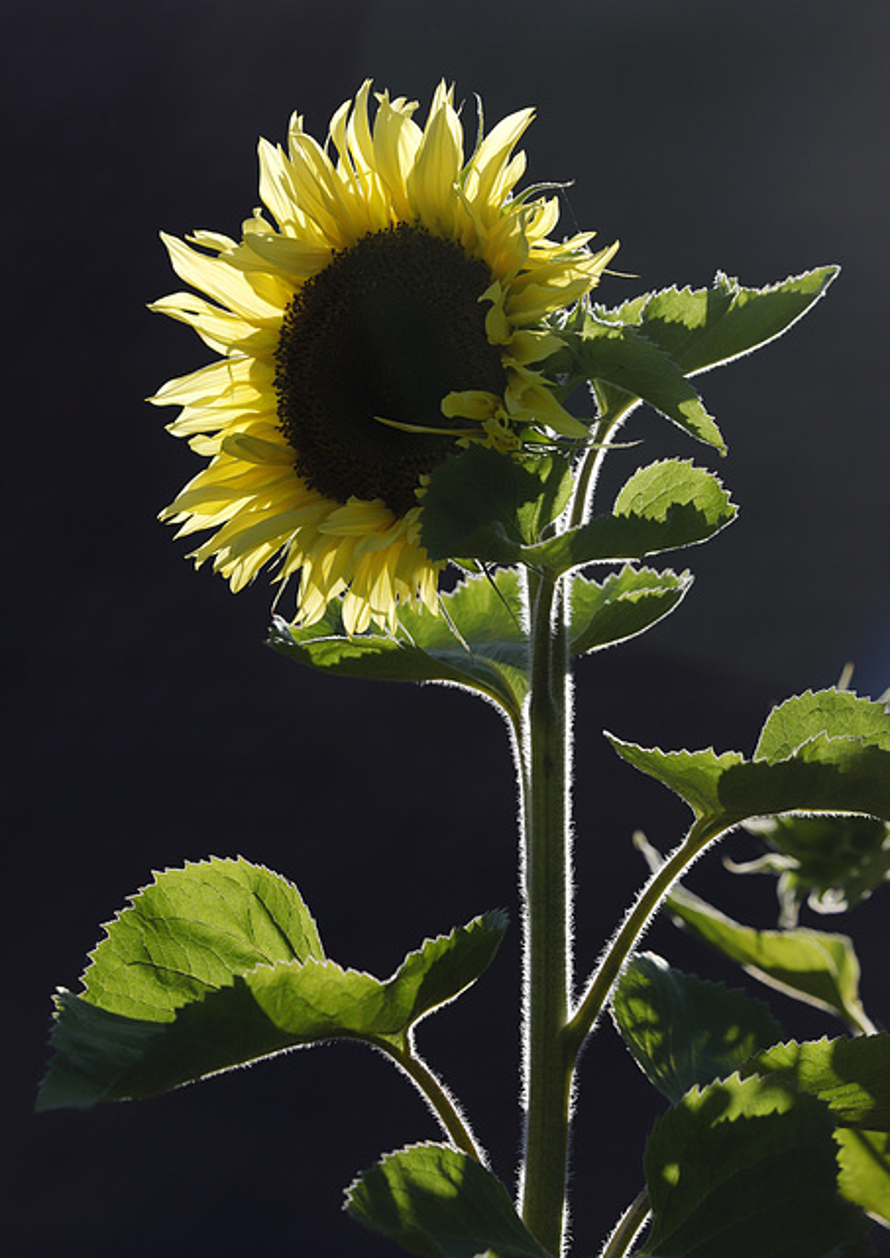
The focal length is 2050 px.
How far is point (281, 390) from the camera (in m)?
0.972
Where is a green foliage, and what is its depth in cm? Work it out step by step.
Pixel: (232, 985)
Endpoints: (55, 1021), (500, 938)
Span in the image = sqrt((500 - 55)^2 + (1021 - 938)^2) = 453 px
Actual span ≈ 19.6 cm
Depth = focal length * actual span / span in the image = 2050 * 19.6 / 453 = 88.7 cm
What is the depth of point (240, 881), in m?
0.966
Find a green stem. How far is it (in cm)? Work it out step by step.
Pixel: (633, 934)
Endpoints: (566, 1044), (702, 822)
Span in the image = sqrt((702 - 566)^2 + (1044 - 822)^2) = 260 px
Actual span ≈ 11.7 cm
Depth = focal length * actual span / span in the image = 2050 * 11.7 / 260 = 92.2 cm
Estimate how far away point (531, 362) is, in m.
0.877
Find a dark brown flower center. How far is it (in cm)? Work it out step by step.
Pixel: (382, 362)
Endpoints: (333, 498), (429, 234)
Span in the image = sqrt((429 - 333)^2 + (498 - 234)^2) = 281 px
Actual span ≈ 12.9 cm
Depth = focal length * actual span / span in the image = 2050 * 12.9 / 281 = 94.1 cm
